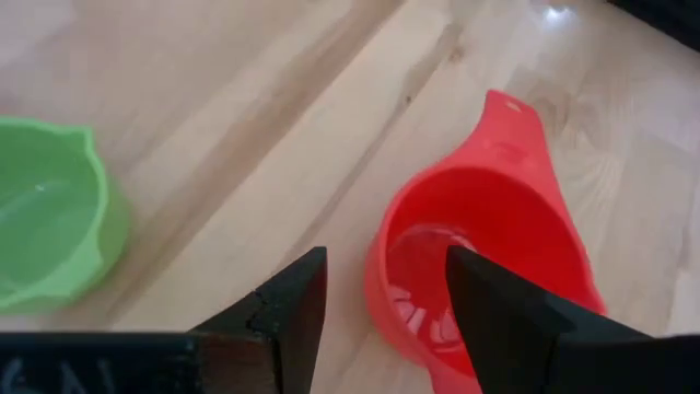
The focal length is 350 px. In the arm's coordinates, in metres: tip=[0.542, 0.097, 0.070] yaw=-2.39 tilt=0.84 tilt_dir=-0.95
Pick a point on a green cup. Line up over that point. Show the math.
Green cup: pixel (63, 212)
Spot straight below the gripper: (351, 301)
Offset right in the picture ≈ -0.134 m
Offset up in the picture ≈ 0.034 m
Picture right, in the arm's axes = (cos(yaw), sin(yaw)) = (cos(-2.39), sin(-2.39)) = (-0.731, -0.683)
Picture up, in the arm's axes = (-sin(yaw), cos(yaw)) = (0.683, -0.731)
Move = offset right × picture right + offset up × picture up = -0.134 × (-0.731, -0.683) + 0.034 × (0.683, -0.731) = (0.121, 0.067) m
Goal = tip + move = (0.542, 0.097) + (0.121, 0.067) = (0.663, 0.164) m
Distance to move = √(0.121² + 0.067²) = 0.138 m
Already lined up (within 0.02 m)? 0.138 ≥ 0.02, so no
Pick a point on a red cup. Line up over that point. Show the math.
Red cup: pixel (482, 203)
Spot straight below the gripper: (351, 301)
Offset right in the picture ≈ 0.056 m
Offset up in the picture ≈ 0.041 m
Picture right, in the arm's axes = (cos(yaw), sin(yaw)) = (cos(-2.39), sin(-2.39)) = (-0.731, -0.683)
Picture up, in the arm's axes = (-sin(yaw), cos(yaw)) = (0.683, -0.731)
Move = offset right × picture right + offset up × picture up = 0.056 × (-0.731, -0.683) + 0.041 × (0.683, -0.731) = (-0.013, -0.068) m
Goal = tip + move = (0.542, 0.097) + (-0.013, -0.068) = (0.529, 0.029) m
Distance to move = √((-0.013)² + (-0.068)²) = 0.069 m
Already lined up (within 0.02 m)? 0.069 ≥ 0.02, so no
